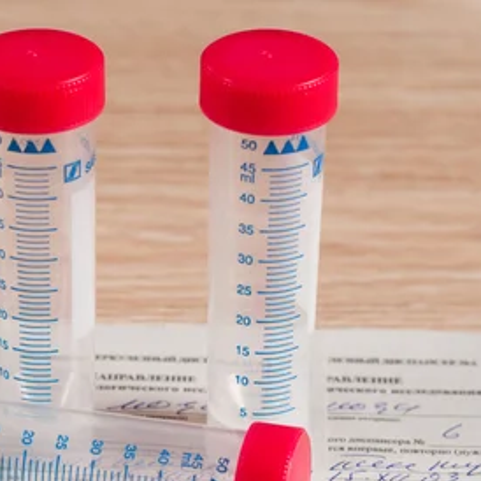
The sterile container with red lid at pixel x=264, y=220 has a width of 2.7 cm.
